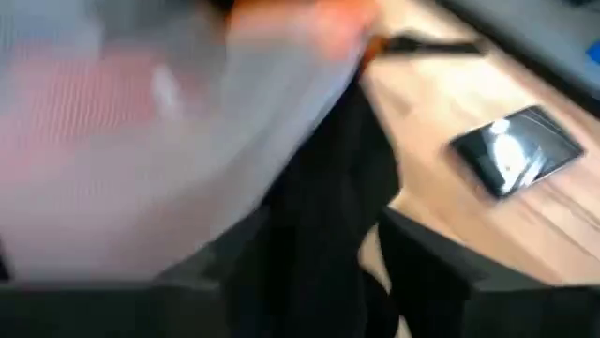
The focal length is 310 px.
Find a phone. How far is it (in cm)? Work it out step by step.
Pixel: (521, 146)
Edge pixels: (502, 118), (534, 181)
Span in the image = sqrt((534 - 502)**2 + (181 - 118)**2) = 71 px
Physical span ~ 7.5 cm
Depth = focal length * physical span / span in the image = 310 * 7.5 / 71 = 32.7 cm
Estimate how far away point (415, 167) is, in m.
0.28
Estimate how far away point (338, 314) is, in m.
0.10
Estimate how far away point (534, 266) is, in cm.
24.5
